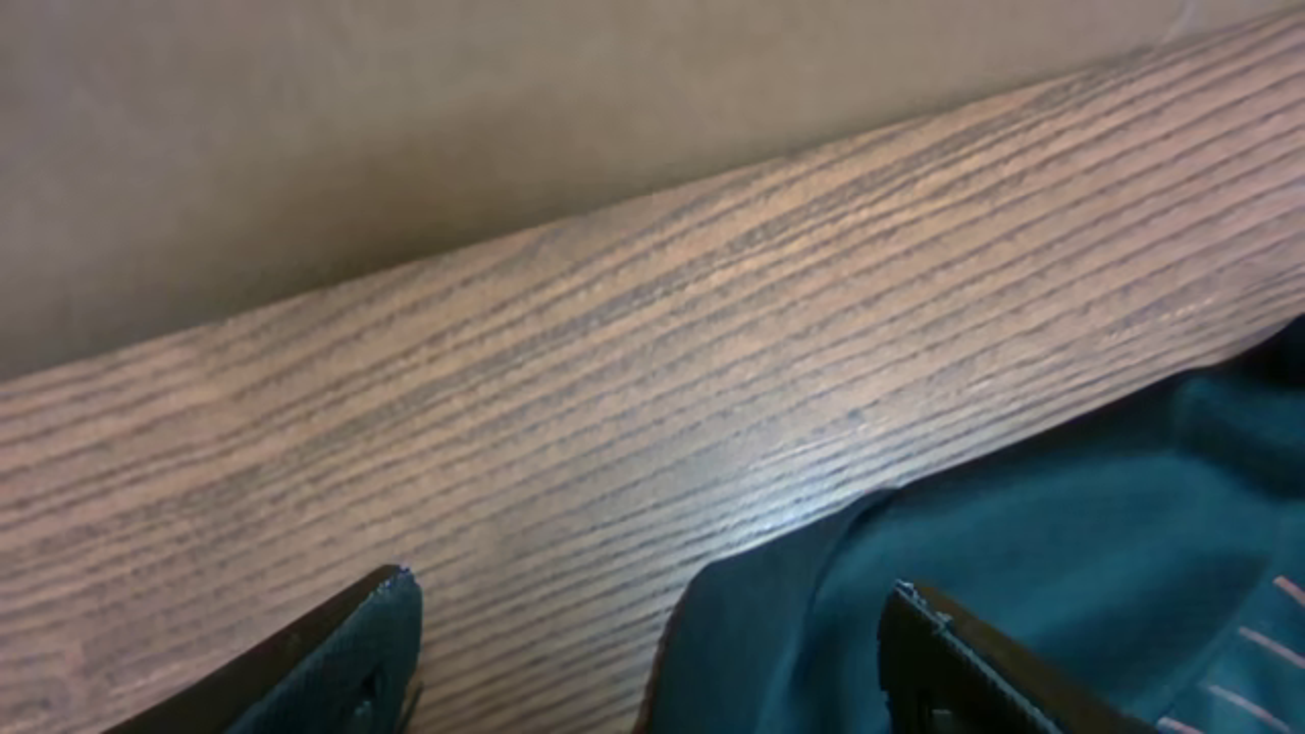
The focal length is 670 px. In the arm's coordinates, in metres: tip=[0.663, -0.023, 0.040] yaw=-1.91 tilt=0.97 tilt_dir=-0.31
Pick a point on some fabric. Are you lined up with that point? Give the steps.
Fabric: at (1112, 537)
Where the gripper would land if it went straight down: (656, 640)
Error right in the image ≈ 0.087 m
Error up in the image ≈ 0.017 m
Image right, in the arm's axes = (cos(yaw), sin(yaw)) = (cos(-1.91), sin(-1.91)) = (-0.333, -0.943)
Image up, in the arm's axes = (-sin(yaw), cos(yaw)) = (0.943, -0.333)
Move = error right · image right + error up · image up = 0.087 · (-0.333, -0.943) + 0.017 · (0.943, -0.333) = (-0.013, -0.088) m
Target = tip + move = (0.663, -0.023) + (-0.013, -0.088) = (0.650, -0.111) m
Distance to move = √((-0.013)² + (-0.088)²) = 0.089 m
Lined up (within 0.02 m)? 0.089 ≥ 0.02, so no
